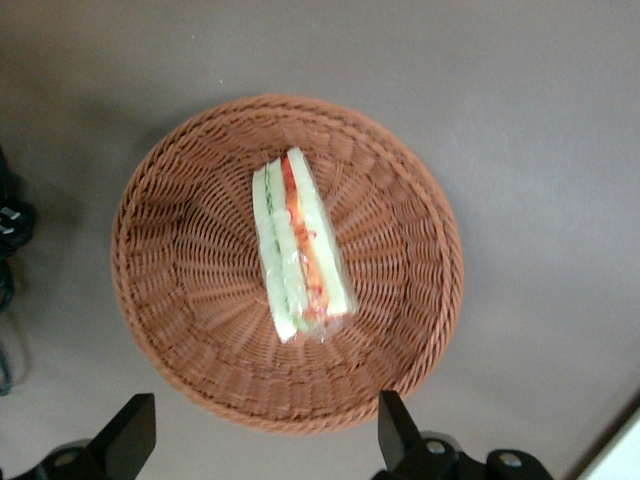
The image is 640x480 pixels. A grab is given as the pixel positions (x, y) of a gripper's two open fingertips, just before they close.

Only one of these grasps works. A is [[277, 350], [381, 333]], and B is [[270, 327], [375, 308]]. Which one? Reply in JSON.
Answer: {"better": "B", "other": "slips"}

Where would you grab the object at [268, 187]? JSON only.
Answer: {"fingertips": [[246, 298], [365, 259]]}

